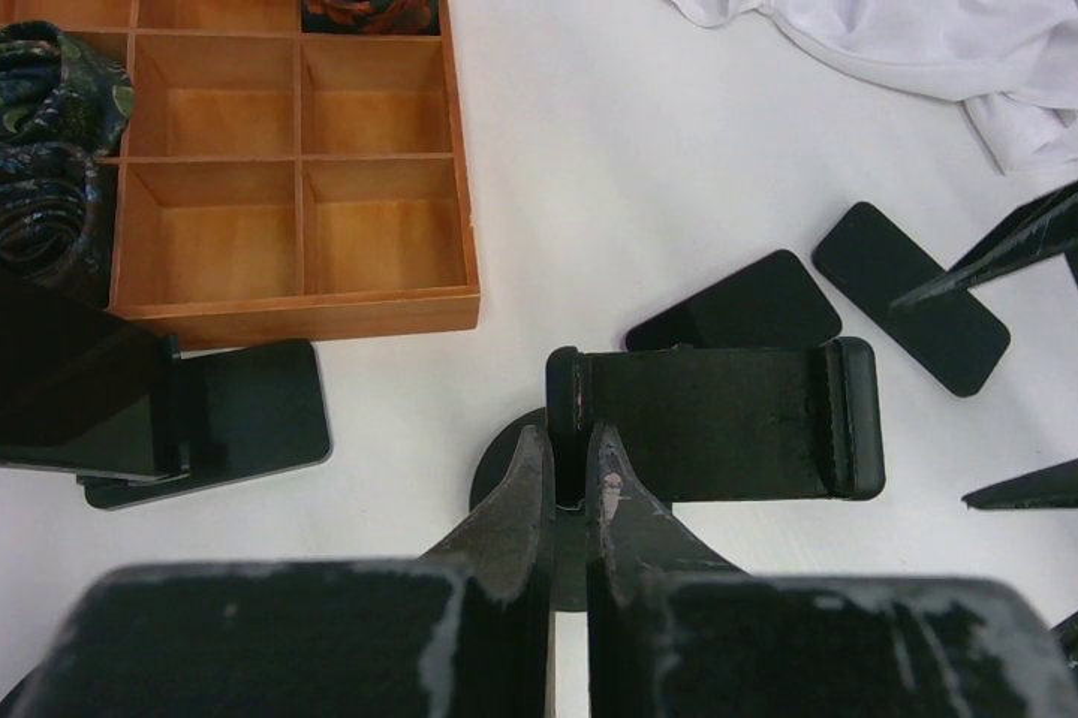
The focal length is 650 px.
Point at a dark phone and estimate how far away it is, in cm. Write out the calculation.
Position in the image: (866, 258)
Endpoints: (835, 227), (991, 371)
Size in pixels = √((991 - 835)² + (371 - 227)²) = 212 px
Physical size ≈ 14.6 cm
Depth = focal length × physical size / size in pixels = 650 × 14.6 / 212 = 44.8 cm
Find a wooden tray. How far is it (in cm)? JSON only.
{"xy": [271, 272], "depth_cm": 36.8}
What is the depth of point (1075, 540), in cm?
41.9
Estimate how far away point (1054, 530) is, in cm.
41.9
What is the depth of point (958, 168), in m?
0.504
